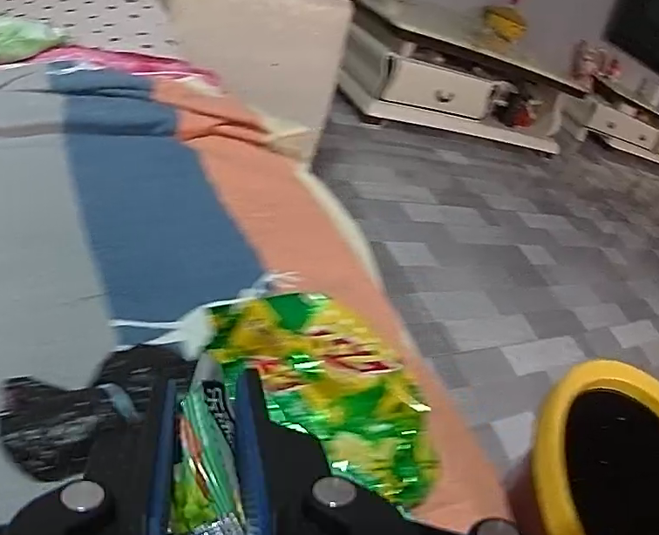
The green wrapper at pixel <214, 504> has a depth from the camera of 0.103m.
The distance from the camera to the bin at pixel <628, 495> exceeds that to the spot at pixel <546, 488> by 0.145m.
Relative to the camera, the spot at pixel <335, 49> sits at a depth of 1.292m.
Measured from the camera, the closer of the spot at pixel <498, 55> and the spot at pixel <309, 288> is the spot at pixel <309, 288>.
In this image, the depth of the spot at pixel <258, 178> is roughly 0.541m.
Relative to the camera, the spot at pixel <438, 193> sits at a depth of 1.898m.
